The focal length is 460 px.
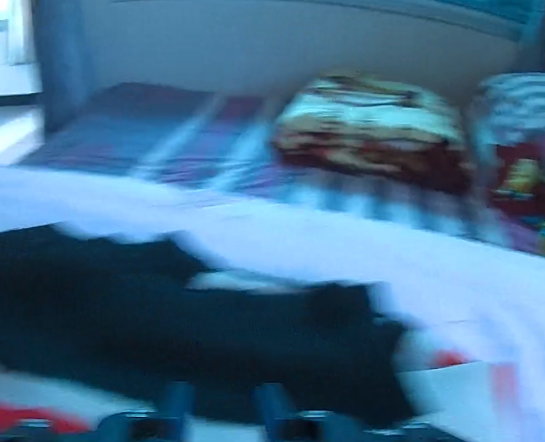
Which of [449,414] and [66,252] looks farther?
[66,252]

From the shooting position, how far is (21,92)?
3044mm

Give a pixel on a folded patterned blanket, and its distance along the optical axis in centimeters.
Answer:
(372, 124), 104.1 centimeters

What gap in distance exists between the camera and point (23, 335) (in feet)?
0.637

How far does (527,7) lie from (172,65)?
1440 millimetres

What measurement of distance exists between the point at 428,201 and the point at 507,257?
704mm

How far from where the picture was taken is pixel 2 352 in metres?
0.177

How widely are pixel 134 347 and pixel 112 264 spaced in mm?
67

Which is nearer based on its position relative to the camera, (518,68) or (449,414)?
(449,414)

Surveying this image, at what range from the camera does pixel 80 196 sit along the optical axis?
1.067 ft

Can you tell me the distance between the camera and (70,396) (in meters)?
0.159

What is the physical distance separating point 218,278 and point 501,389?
158 millimetres

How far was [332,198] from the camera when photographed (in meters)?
0.962

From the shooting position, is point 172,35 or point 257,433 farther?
point 172,35

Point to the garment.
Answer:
(102, 314)

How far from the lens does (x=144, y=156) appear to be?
111.1 cm

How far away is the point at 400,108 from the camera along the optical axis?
113.7 cm

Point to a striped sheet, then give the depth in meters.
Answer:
(153,129), 1.281 meters

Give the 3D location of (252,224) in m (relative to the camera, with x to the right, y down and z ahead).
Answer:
(-0.013, 0.003, 0.303)

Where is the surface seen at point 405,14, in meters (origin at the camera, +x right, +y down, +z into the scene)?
(0.480, -0.741, 1.466)
